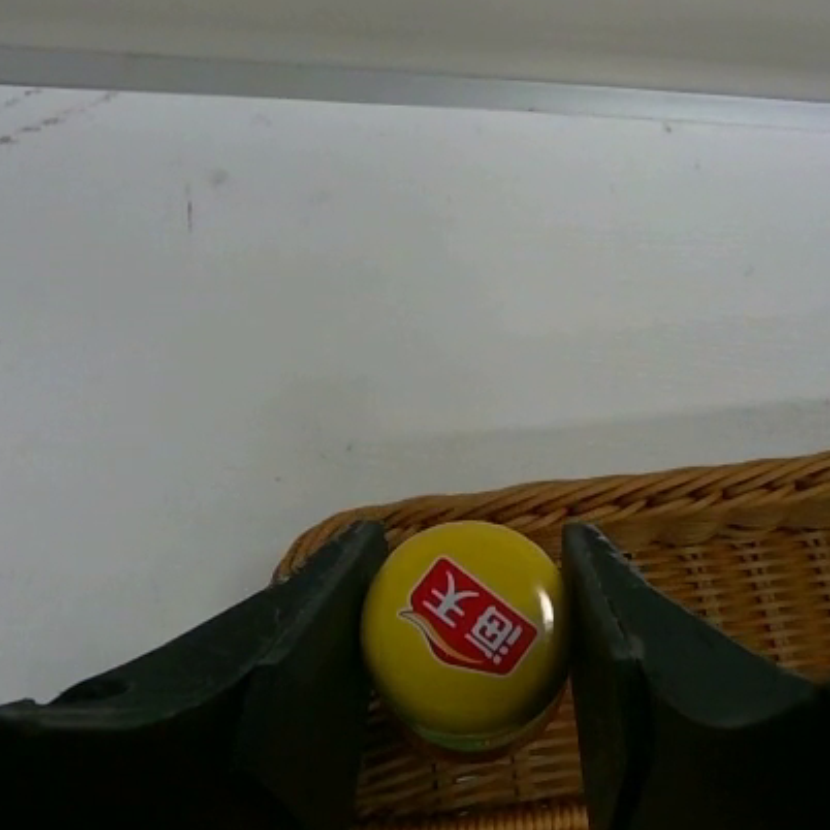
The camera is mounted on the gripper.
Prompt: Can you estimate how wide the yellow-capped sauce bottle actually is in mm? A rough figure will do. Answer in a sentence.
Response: From the image, the width of the yellow-capped sauce bottle is estimated at 31 mm.

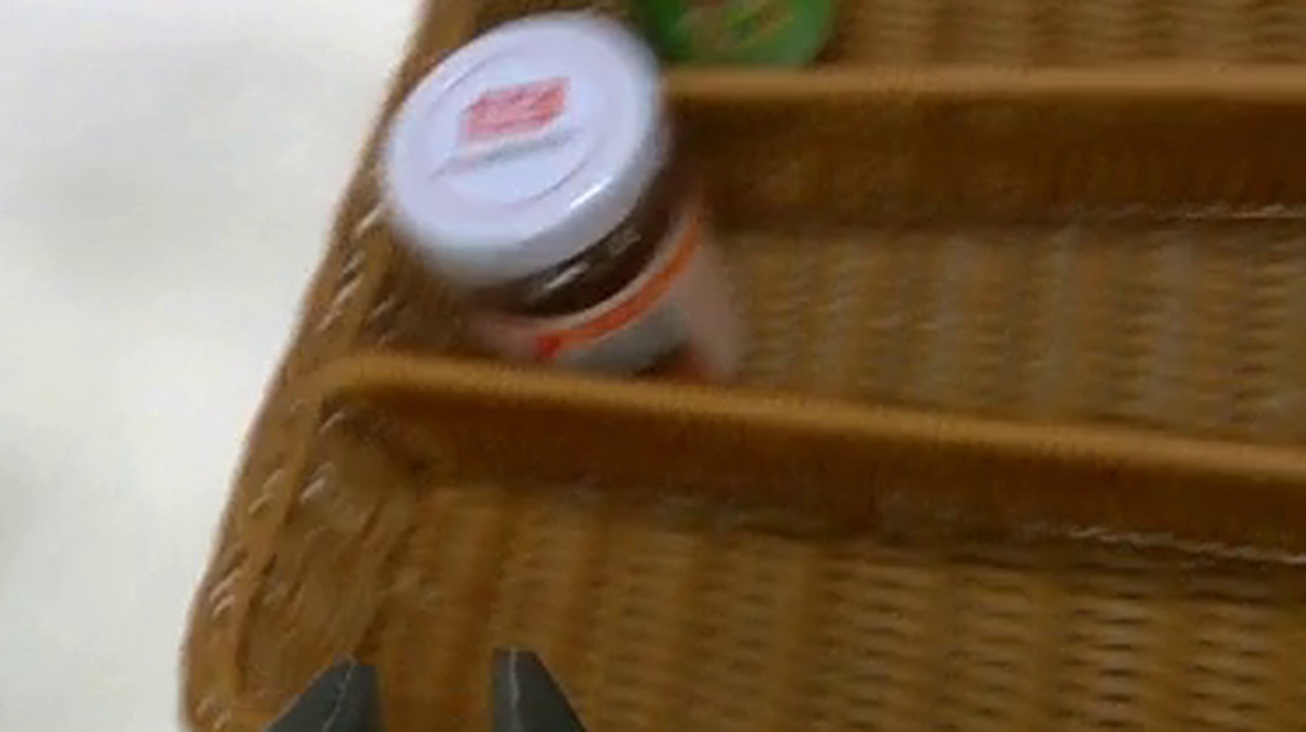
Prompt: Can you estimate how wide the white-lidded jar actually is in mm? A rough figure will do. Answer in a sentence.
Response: From the image, the width of the white-lidded jar is estimated at 61 mm.

